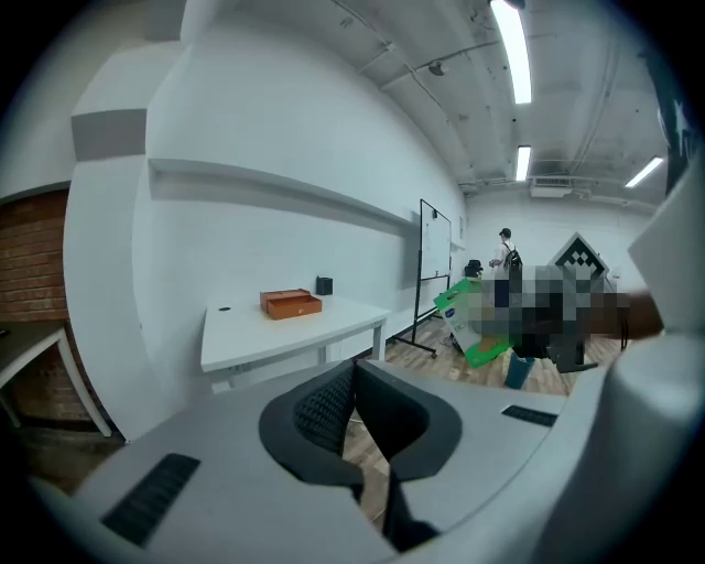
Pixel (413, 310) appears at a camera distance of two hundred sixty centimetres.
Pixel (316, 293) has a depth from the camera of one hundred twenty-five centimetres.
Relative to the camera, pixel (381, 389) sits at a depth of eight centimetres.
